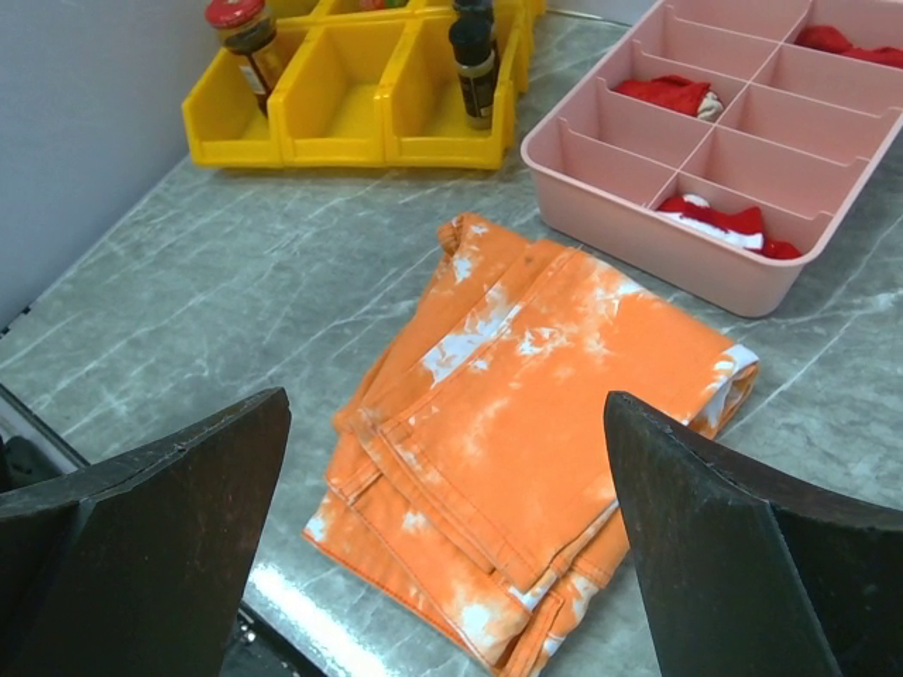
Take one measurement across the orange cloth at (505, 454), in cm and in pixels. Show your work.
Physical size: about 28.1 cm
Endpoints: (410, 610), (617, 272)
Apparent size = sqrt((617 - 410)^2 + (610 - 272)^2) = 396 px
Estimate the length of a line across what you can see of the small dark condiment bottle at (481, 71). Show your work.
Physical size: about 3.6 cm
Endpoints: (459, 76), (495, 69)
Apparent size = sqrt((495 - 459)^2 + (76 - 69)^2) = 37 px
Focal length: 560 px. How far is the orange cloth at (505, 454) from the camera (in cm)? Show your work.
Depth = focal length * physical size / apparent size = 560 * 28.1 / 396 = 39.7 cm
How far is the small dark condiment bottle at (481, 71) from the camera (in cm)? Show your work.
Depth = focal length * physical size / apparent size = 560 * 3.6 / 37 = 54.5 cm
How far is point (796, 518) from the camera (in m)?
0.06
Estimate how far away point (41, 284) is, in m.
0.65
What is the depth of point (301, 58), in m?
0.60
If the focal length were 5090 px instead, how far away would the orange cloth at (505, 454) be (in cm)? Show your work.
Depth = focal length * physical size / apparent size = 5090 * 28.1 / 396 = 361.2 cm
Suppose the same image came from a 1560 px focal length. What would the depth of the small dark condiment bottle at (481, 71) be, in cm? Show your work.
Depth = focal length * physical size / apparent size = 1560 * 3.6 / 37 = 151.8 cm
